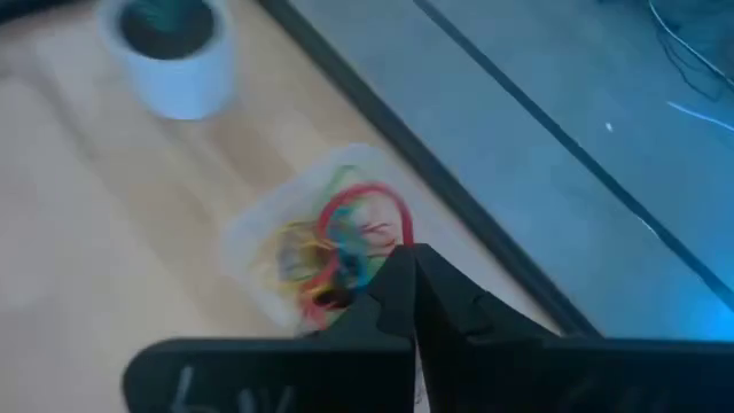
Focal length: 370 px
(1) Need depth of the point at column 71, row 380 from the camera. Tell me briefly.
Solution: Roughly 257 mm.
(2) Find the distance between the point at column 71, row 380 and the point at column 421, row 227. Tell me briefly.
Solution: ~302 mm
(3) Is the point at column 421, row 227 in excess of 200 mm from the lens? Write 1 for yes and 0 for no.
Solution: 1
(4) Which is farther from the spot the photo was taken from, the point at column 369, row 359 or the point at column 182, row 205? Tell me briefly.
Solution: The point at column 182, row 205 lies farther out.
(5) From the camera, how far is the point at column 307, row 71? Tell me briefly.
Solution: Approximately 410 mm.
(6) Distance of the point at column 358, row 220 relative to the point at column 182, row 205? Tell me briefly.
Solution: I'd say 156 mm.
